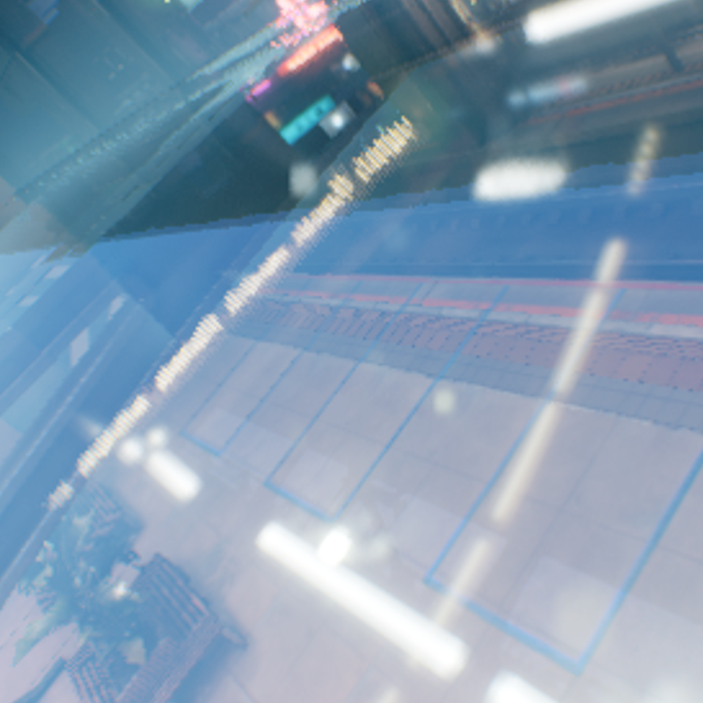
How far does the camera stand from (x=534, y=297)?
48.7ft

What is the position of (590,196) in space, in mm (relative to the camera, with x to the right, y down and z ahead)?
(5279, -3409, 17662)

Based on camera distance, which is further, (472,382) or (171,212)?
(472,382)

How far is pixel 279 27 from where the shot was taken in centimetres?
1067

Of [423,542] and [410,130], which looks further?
[410,130]

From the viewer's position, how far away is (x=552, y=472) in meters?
11.5

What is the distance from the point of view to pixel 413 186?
25.3m

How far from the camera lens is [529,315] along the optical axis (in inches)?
572

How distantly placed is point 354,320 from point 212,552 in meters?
6.19

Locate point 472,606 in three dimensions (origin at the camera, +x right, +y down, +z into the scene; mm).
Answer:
(1604, 3287, 10858)

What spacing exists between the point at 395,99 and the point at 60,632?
740 inches

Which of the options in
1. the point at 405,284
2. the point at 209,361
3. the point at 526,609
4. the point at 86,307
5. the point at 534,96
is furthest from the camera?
the point at 209,361

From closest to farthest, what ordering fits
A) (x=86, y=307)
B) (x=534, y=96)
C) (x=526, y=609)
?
(x=86, y=307), (x=526, y=609), (x=534, y=96)

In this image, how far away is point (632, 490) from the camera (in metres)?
10.2

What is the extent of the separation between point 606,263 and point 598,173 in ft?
12.0

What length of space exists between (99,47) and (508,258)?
3639 centimetres

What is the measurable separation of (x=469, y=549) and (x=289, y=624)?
11.5 ft

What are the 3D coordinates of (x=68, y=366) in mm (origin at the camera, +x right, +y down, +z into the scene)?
(-8318, 394, 24836)

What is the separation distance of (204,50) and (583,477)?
23745mm

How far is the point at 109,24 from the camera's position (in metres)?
30.6

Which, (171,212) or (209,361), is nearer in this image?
(171,212)

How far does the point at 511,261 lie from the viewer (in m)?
18.9

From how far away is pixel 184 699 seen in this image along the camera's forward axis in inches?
546
